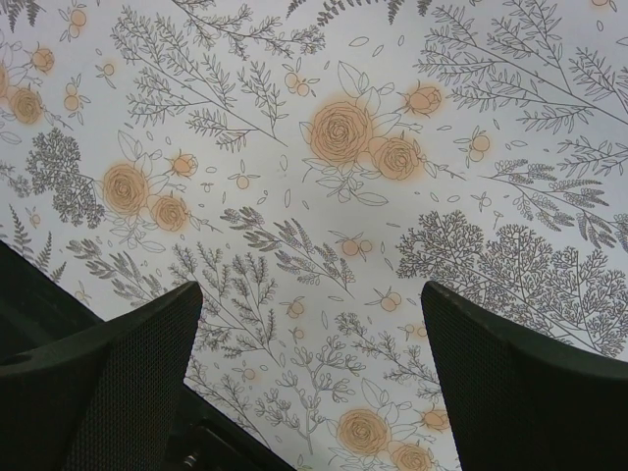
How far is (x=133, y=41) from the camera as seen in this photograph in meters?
0.274

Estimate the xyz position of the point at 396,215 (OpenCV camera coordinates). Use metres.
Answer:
(0.055, -0.016, 0.257)

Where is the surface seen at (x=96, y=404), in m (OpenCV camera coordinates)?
(-0.045, 0.034, 0.079)

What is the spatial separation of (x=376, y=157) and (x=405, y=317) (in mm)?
111

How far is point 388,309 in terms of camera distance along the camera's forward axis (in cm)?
26.9

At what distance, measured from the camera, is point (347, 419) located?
0.953ft

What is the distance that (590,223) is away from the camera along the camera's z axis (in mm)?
234

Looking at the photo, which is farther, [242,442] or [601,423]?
[242,442]

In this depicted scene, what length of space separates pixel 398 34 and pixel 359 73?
32 mm

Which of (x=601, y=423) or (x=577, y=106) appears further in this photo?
(x=577, y=106)

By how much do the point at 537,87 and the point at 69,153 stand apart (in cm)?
33.5

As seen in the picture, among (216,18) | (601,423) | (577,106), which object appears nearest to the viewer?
(601,423)

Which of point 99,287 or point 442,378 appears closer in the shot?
point 442,378

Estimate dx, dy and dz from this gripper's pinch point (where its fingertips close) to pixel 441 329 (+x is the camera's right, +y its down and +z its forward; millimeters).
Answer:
(43, 10, -22)

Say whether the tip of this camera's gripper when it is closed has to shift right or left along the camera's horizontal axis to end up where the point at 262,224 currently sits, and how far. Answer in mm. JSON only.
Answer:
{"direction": "left", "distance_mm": 36}

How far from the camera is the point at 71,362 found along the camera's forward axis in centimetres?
7.3

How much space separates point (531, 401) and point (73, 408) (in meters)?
0.087

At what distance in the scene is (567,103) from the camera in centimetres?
22.5

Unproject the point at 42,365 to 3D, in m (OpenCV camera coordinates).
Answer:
(-0.049, 0.023, 0.069)

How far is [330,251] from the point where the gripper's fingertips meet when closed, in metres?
0.123

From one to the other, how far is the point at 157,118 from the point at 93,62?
0.065 m

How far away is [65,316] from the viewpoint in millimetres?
329

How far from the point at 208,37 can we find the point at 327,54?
0.277ft

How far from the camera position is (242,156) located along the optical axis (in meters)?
0.272

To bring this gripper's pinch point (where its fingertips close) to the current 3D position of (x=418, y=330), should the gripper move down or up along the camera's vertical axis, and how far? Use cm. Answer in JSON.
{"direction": "down", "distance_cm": 4.4}

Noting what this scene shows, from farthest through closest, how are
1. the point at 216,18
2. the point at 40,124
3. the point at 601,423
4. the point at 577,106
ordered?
the point at 40,124, the point at 216,18, the point at 577,106, the point at 601,423

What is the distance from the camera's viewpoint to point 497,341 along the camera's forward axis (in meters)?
0.088
